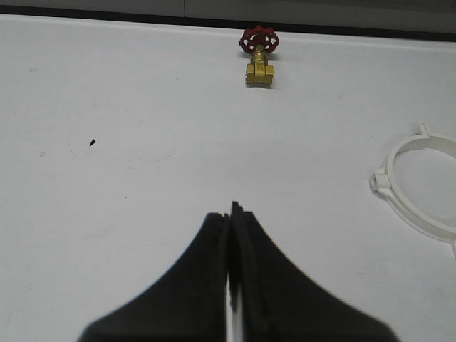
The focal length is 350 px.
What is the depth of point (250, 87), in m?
0.461
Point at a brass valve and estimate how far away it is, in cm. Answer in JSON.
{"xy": [258, 42], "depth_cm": 47.8}
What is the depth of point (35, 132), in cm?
39.5
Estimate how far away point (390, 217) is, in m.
0.356
